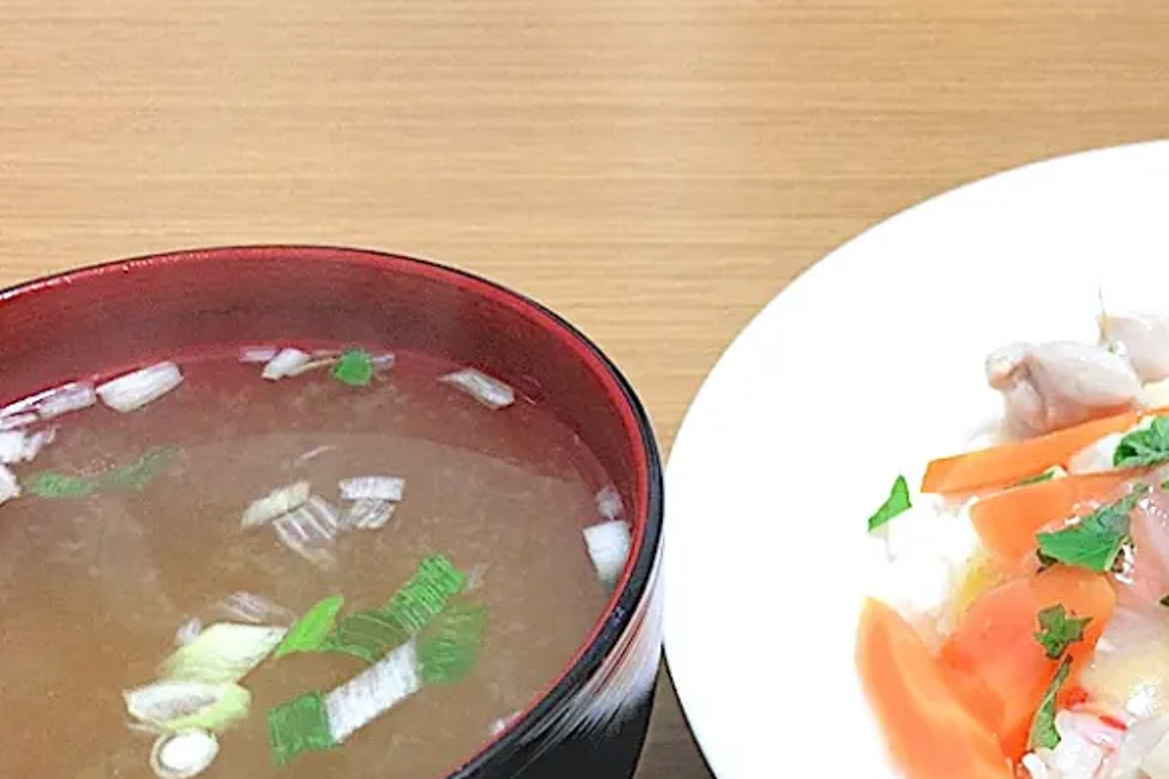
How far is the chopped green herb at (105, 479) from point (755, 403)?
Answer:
roughly 112 mm
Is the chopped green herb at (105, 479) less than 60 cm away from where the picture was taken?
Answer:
yes
